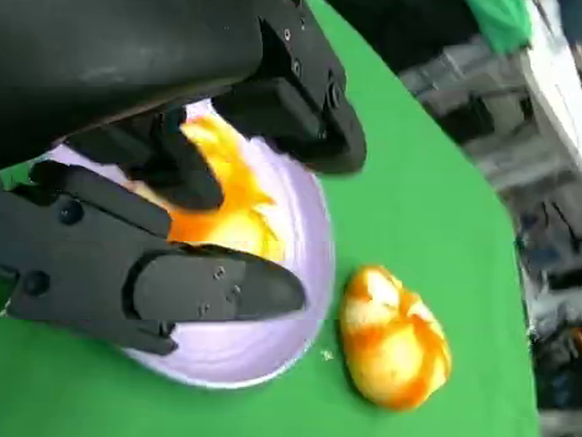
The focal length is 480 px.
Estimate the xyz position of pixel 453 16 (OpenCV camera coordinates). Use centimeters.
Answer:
(29.3, -36.8, 87.0)

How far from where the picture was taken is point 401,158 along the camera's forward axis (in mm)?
526

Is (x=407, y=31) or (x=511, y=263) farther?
(x=407, y=31)

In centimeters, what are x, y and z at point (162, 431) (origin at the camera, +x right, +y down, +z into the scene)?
(-6.2, 10.2, 23.0)

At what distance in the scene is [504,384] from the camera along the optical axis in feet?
1.73

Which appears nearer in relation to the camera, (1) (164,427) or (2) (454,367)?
(1) (164,427)

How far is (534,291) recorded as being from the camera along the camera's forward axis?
245.7 cm

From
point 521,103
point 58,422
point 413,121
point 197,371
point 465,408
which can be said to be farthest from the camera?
point 521,103

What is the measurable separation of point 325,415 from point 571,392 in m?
2.33

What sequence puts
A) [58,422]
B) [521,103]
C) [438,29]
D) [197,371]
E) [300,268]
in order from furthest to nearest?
[521,103] > [438,29] > [300,268] > [197,371] > [58,422]

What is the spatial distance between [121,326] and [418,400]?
0.29m

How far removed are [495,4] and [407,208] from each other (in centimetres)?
55.4

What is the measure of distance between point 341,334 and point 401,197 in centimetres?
19.4

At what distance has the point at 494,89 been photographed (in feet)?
9.62

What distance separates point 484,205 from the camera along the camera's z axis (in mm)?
672

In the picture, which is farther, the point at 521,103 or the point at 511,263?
the point at 521,103

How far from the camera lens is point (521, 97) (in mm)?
2877

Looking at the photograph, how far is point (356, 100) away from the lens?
19.31 inches

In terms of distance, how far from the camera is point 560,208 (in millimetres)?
2933

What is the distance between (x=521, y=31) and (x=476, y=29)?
0.252 ft

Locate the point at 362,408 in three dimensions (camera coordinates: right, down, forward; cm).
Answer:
(5.0, 13.4, 34.5)

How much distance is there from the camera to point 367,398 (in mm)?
351

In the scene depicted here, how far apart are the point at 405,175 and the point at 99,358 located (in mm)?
381
